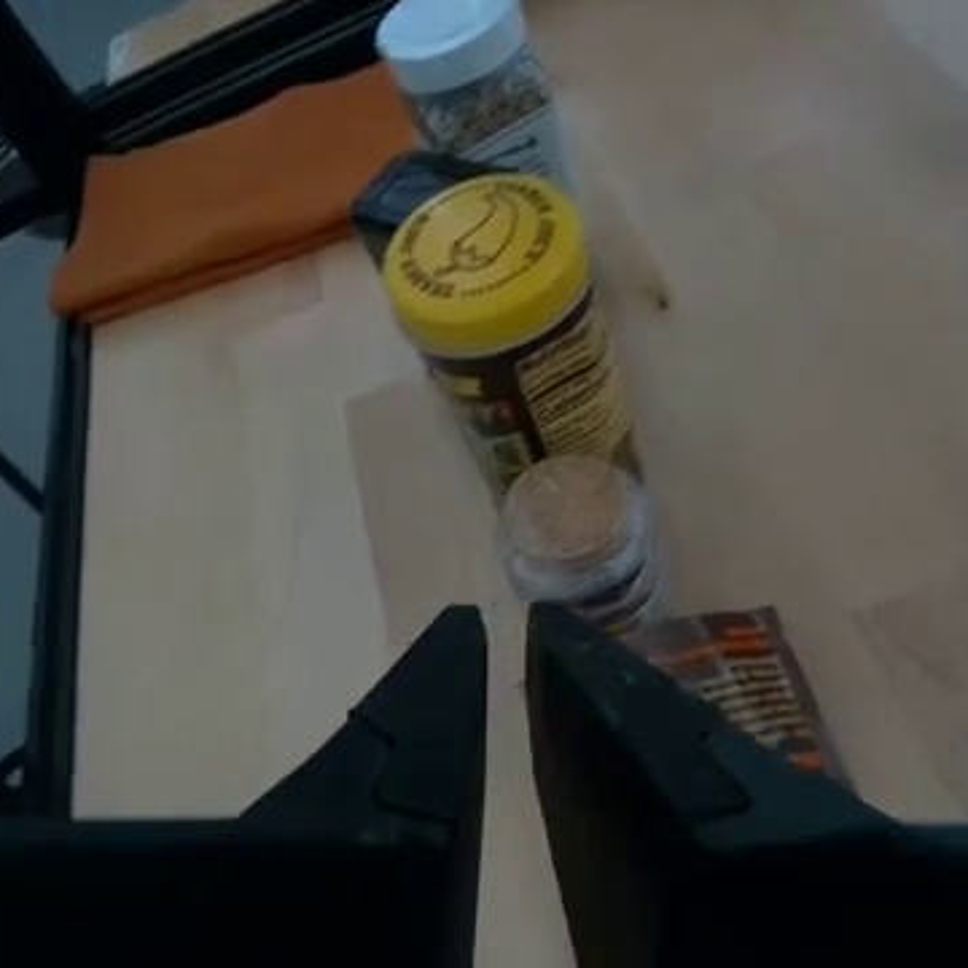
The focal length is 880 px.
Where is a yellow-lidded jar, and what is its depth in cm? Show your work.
Position in the image: (485, 267)
Edge pixels: (426, 357), (599, 314)
Apparent size = sqrt((599 - 426)^2 + (357 - 314)^2) = 178 px
Physical size ≈ 4.2 cm
Distance from the camera = focal length * physical size / apparent size = 880 * 4.2 / 178 = 20.8 cm
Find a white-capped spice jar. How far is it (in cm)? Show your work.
Position in the image: (461, 63)
Edge pixels: (417, 124), (544, 73)
Apparent size = sqrt((544 - 417)^2 + (124 - 73)^2) = 137 px
Physical size ≈ 4.3 cm
Distance from the camera = focal length * physical size / apparent size = 880 * 4.3 / 137 = 27.6 cm
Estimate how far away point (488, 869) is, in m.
0.233
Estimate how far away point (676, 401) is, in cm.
29.2
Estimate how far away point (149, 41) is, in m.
0.575
